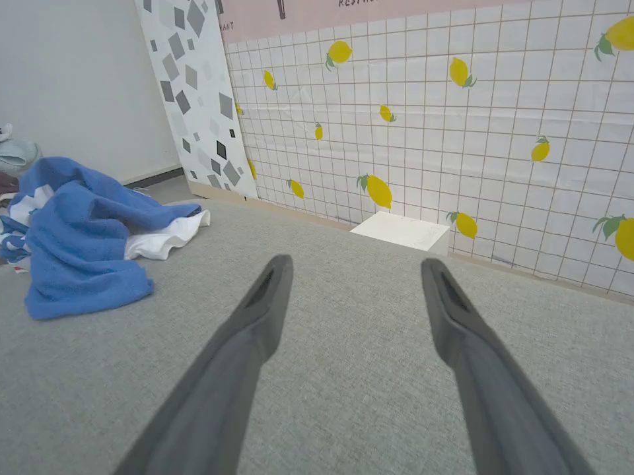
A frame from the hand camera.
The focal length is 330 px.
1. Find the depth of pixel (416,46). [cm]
I'd estimate 68.8 cm.
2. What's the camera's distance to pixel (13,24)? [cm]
I'd estimate 138.2 cm.
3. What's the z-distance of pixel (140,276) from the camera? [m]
It's about 0.306 m away.
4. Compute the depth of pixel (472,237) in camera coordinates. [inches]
About 31.0 in from the camera.
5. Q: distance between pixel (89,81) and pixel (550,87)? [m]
roughly 1.919 m
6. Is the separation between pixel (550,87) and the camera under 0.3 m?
No
